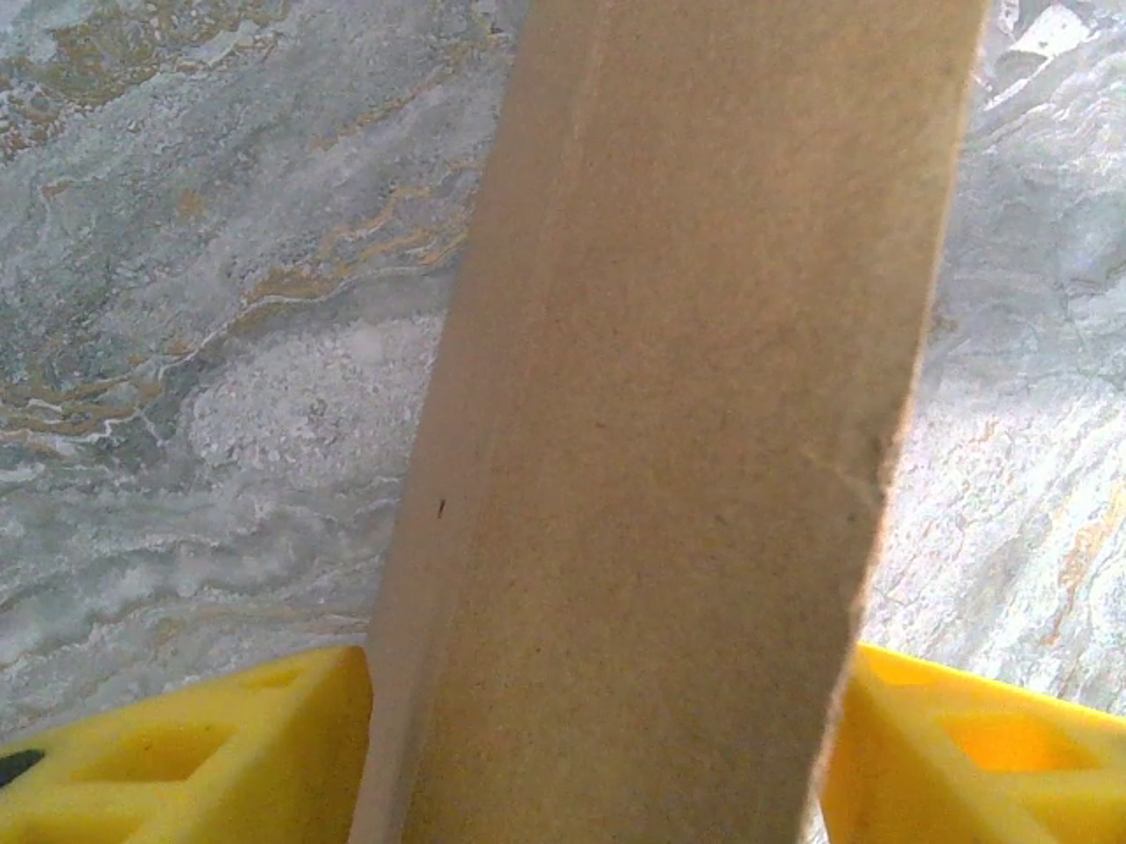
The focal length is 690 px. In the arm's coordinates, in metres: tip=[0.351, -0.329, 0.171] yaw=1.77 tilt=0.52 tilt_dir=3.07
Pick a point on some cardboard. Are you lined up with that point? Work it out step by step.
Cardboard: at (639, 531)
Spot straight below the gripper: (581, 682)
Error right in the image ≈ 0.003 m
Error up in the image ≈ 0.022 m
Image right, in the arm's axes = (cos(yaw), sin(yaw)) = (cos(1.77), sin(1.77)) = (-0.198, 0.980)
Image up, in the arm's axes = (-sin(yaw), cos(yaw)) = (-0.980, -0.198)
Move = error right · image right + error up · image up = 0.003 · (-0.198, 0.980) + 0.022 · (-0.980, -0.198) = (-0.022, -0.001) m
Goal = tip + move = (0.351, -0.329) + (-0.022, -0.001) = (0.329, -0.330) m
Length of the move = √((-0.022)² + (-0.001)²) = 0.022 m
Lined up (within 0.02 m)? 0.022 ≥ 0.02, so no
